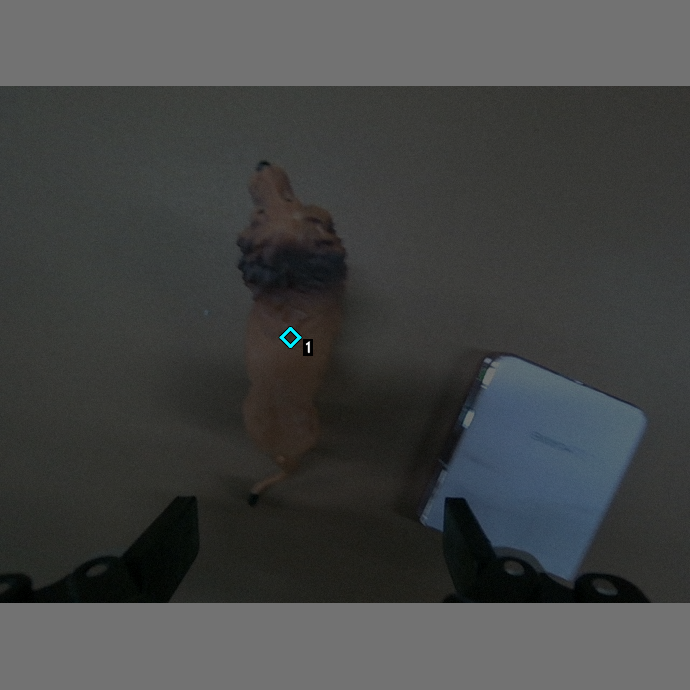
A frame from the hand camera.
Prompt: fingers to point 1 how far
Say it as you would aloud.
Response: three inches

